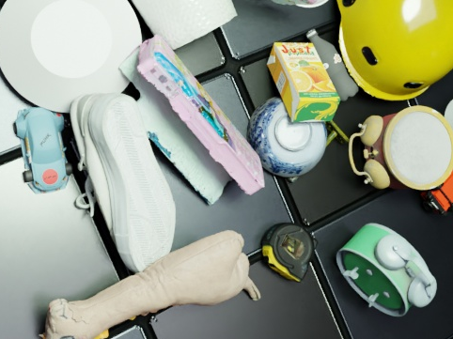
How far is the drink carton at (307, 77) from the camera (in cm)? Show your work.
Edges: (286, 42), (320, 121)
Physical span parallel to the image plane: about 11.7 cm
Span in the image = sqrt((320 - 286)^2 + (121 - 42)^2) = 86 px
Focal length: about 860 px
Depth = focal length * physical span / span in the image = 860 * 11.7 / 86 = 117.0 cm
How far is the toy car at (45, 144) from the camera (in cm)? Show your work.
Edges: (37, 107), (46, 192)
Physical span parallel to the image plane: about 10.5 cm
Span in the image = sqrt((46 - 37)^2 + (192 - 107)^2) = 85 px
Depth = focal length * physical span / span in the image = 860 * 10.5 / 85 = 106.2 cm
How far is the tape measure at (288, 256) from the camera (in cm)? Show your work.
Edges: (288, 223), (288, 280)
Physical span parallel to the image plane: about 7.7 cm
Span in the image = 280 - 223 = 57 px
Depth = focal length * physical span / span in the image = 860 * 7.7 / 57 = 116.2 cm
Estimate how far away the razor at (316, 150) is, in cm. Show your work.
Edges: (280, 176), (347, 137)
Physical span parallel to the image plane: about 10.9 cm
Span in the image = sqrt((347 - 280)^2 + (176 - 137)^2) = 78 px
Depth = focal length * physical span / span in the image = 860 * 10.9 / 78 = 120.2 cm
